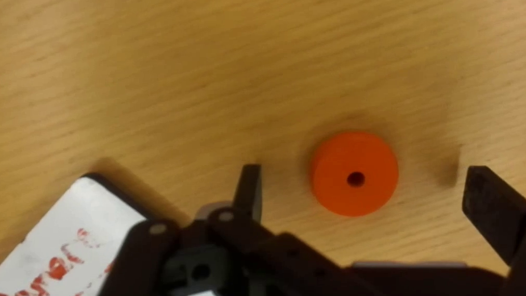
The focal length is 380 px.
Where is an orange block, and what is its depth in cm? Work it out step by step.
Position in the image: (355, 199)
Edges: (309, 173), (399, 173)
Span in pixels = 399 - 309 = 90 px
Real span: about 3.7 cm
Depth = focal length * real span / span in pixels = 380 * 3.7 / 90 = 15.6 cm
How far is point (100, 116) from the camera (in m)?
0.154
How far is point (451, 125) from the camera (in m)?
0.162
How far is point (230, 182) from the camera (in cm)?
16.6
